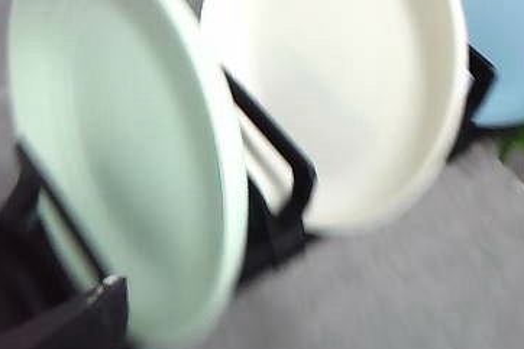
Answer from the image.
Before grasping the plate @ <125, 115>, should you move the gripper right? no
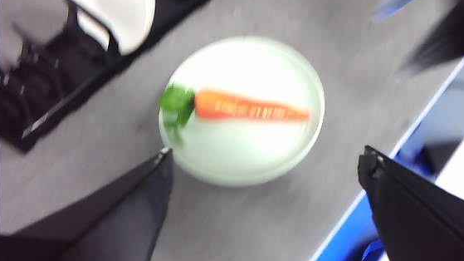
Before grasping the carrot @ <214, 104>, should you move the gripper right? no
